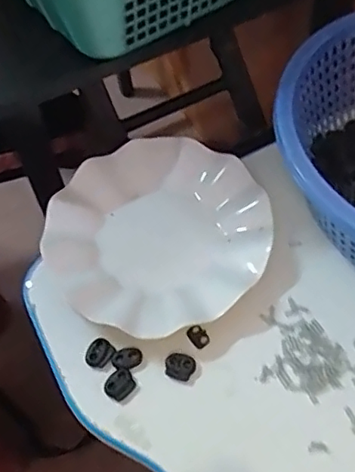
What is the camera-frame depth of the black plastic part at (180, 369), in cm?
41.5
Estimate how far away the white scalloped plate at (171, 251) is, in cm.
47.6
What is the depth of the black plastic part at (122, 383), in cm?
40.9
